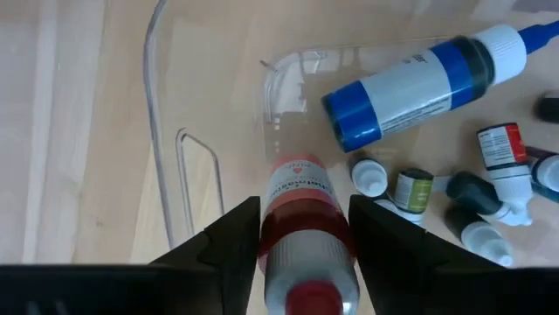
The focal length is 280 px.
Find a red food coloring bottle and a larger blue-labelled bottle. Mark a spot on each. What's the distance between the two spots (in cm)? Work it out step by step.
Red food coloring bottle: pixel (300, 229), depth ≈ 8.8 cm
Larger blue-labelled bottle: pixel (419, 83), depth ≈ 13.9 cm
Gap in the image plane ≈ 8.6 cm
Depth gap = 13.9 - 8.8 = 5.1 cm
Straight-line distance = sqrt(gap in the image plane^2 + depth gap^2) = sqrt(8.6^2 + 5.1^2) = 10.0 cm
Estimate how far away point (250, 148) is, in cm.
19.1
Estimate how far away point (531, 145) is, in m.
0.167
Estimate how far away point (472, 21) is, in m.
0.159
